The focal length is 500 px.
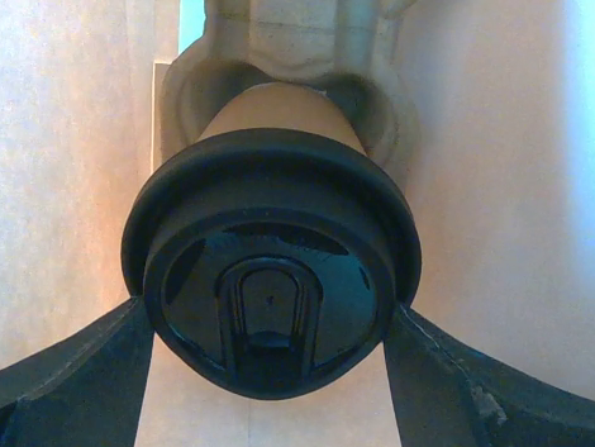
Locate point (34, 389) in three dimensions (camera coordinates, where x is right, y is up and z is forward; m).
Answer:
(-0.043, -0.027, 0.077)

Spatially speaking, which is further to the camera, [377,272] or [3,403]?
[377,272]

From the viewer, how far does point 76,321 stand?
0.952ft

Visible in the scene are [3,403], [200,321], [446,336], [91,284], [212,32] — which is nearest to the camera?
[3,403]

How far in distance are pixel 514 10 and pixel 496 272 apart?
11.6cm

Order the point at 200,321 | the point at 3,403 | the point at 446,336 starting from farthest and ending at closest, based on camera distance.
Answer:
the point at 200,321 > the point at 446,336 > the point at 3,403

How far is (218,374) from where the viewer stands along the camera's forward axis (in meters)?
0.147

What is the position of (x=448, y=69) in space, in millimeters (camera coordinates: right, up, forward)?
(65, 66, 219)

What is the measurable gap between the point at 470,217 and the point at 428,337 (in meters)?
0.144

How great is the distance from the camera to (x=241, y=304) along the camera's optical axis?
13.7cm

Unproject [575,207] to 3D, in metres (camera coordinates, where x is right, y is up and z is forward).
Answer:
(0.117, 0.007, 0.214)

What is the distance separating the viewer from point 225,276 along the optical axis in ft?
0.424

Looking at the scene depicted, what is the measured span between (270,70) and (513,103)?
0.332 ft

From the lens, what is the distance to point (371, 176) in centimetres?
12.7

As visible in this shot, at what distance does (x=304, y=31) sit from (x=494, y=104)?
0.280 feet

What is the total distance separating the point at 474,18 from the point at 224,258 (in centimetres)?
15.0

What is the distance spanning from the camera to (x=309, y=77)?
20.9 centimetres

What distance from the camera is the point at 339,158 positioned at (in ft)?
0.409

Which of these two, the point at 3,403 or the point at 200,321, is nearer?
the point at 3,403

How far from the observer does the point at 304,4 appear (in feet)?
0.642

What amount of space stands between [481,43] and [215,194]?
145 millimetres

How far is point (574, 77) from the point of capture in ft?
0.644

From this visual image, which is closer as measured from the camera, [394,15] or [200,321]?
[200,321]
